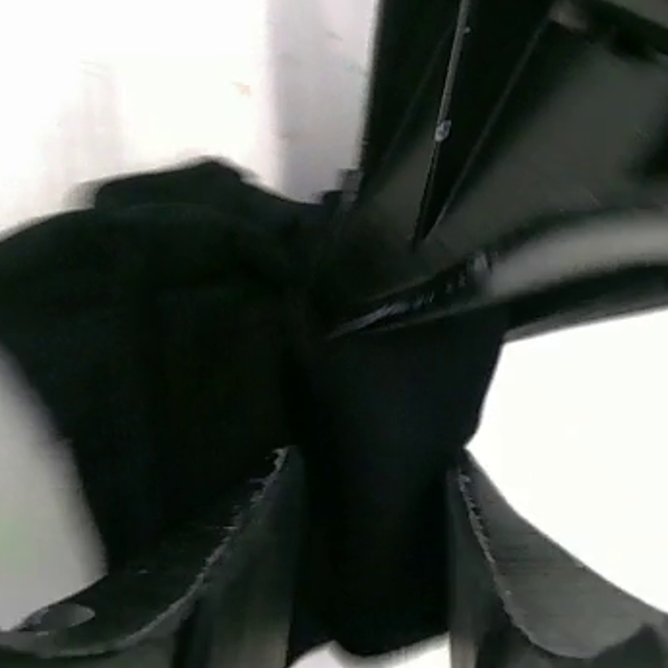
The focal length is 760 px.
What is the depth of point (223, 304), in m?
0.142
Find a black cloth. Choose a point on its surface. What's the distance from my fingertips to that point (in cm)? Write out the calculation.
Where the fingertips would meet: pixel (375, 464), depth ≈ 14.8 cm
Black cloth: pixel (148, 308), depth ≈ 13.6 cm
Ahead = object depth - fingertip depth = 13.6 - 14.8 = -1.2 cm
Right of the fingertips ≈ -4.1 cm
Down from the fingertips ≈ -3.0 cm
Straight-line distance = sqrt(ahead^2 + right^2 + down^2) = sqrt((-1.2)^2 + (-4.1)^2 + (-3.0)^2) = 5.2 cm
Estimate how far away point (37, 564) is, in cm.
13.6
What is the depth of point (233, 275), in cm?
14.4
